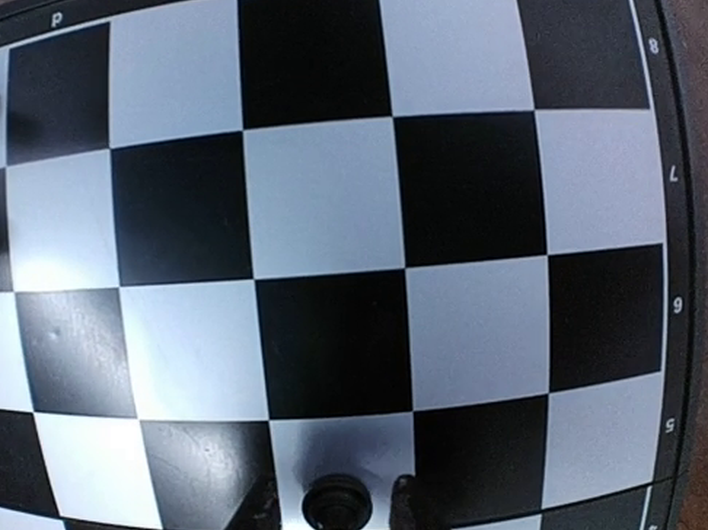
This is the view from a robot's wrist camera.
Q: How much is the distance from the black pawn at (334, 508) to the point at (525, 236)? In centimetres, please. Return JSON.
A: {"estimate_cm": 7.1}
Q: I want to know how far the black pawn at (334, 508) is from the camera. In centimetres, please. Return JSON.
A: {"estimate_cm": 9.7}
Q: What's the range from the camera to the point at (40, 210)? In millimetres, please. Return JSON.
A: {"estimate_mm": 101}
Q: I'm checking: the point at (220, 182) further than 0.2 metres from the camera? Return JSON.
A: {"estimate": false}
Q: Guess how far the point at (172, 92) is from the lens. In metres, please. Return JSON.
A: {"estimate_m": 0.099}
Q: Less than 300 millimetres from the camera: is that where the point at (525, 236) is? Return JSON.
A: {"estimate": true}
